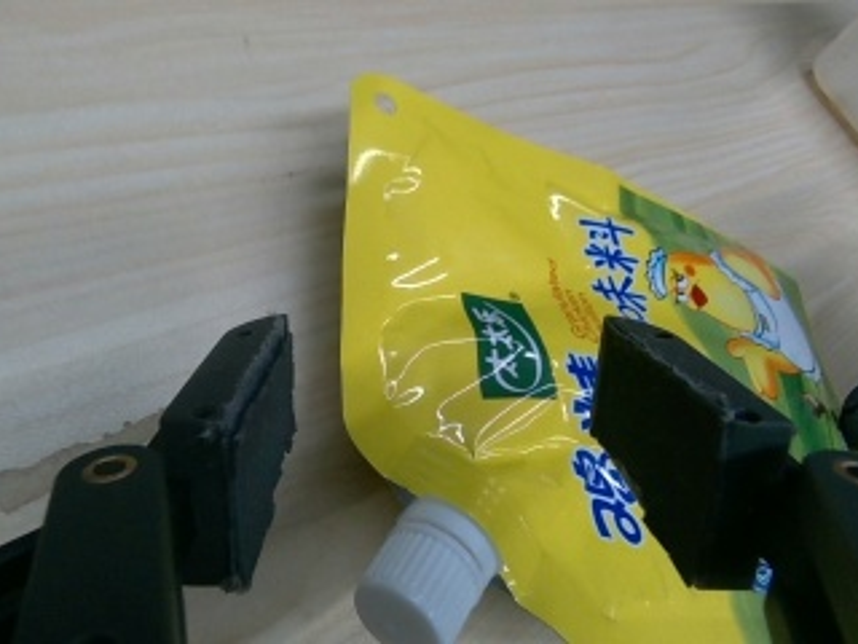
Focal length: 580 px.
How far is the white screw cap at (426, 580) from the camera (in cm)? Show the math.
Actual size ≈ 2.1 cm
Edges: (379, 553), (474, 609)
Apparent size = √((474 − 379)² + (609 − 553)²) = 110 px
Depth = focal length × actual size ÷ apparent size = 580 × 2.1 ÷ 110 = 11.1 cm
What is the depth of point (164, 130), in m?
0.165
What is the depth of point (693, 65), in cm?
30.2
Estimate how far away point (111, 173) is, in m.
0.154
